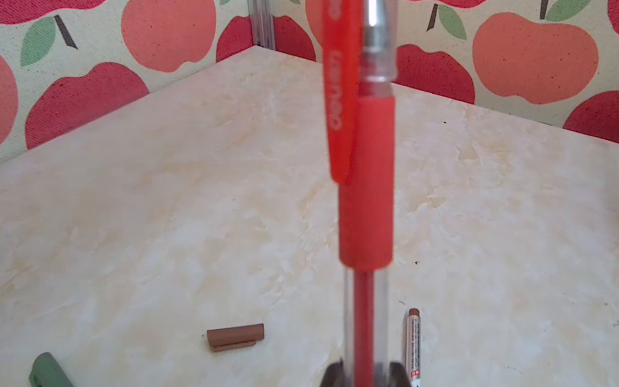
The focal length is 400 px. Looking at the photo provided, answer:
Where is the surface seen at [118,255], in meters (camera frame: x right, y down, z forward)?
(-0.172, 0.051, 0.404)

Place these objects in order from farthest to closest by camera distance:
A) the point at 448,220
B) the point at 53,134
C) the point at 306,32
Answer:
the point at 306,32
the point at 53,134
the point at 448,220

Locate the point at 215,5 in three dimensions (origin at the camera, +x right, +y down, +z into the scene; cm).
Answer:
(-17.4, -33.5, 75.6)

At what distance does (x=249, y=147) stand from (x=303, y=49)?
386 mm

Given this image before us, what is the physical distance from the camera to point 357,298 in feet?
0.224

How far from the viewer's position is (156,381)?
0.313 metres

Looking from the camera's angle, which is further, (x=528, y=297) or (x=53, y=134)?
(x=53, y=134)

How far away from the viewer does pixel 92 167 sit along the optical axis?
51.1 cm

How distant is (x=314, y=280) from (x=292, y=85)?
0.387 metres

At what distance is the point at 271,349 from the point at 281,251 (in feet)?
0.313

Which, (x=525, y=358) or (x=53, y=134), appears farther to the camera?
(x=53, y=134)

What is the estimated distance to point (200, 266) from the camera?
1.273ft

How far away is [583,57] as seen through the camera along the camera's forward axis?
0.537m

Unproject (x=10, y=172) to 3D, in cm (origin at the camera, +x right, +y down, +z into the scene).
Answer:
(-33.6, -2.7, 50.8)

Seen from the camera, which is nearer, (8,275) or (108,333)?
(108,333)

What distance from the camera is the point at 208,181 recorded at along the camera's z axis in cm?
48.4

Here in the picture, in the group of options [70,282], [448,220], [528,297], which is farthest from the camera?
[448,220]

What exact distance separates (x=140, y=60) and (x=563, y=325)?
672 millimetres

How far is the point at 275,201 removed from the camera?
45.0 centimetres

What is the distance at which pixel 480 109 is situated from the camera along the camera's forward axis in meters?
0.594

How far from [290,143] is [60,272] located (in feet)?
0.898

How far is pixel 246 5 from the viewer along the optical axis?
0.816 metres

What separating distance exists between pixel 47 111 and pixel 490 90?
67.0 centimetres
